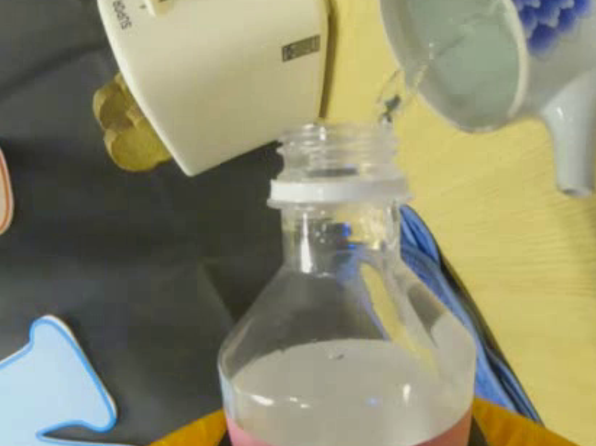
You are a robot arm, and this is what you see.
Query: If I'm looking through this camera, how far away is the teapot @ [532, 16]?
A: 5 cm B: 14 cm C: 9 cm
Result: C: 9 cm
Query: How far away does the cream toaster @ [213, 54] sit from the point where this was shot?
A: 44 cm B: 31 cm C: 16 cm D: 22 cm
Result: B: 31 cm
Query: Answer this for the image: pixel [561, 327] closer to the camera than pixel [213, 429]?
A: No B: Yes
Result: A: No
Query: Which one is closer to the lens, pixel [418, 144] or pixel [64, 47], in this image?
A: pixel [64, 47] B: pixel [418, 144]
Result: B: pixel [418, 144]
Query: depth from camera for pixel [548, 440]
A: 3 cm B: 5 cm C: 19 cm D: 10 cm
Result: D: 10 cm
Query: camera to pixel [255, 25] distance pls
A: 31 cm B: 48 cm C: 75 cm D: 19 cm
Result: A: 31 cm
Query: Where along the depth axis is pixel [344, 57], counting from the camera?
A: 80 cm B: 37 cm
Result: B: 37 cm
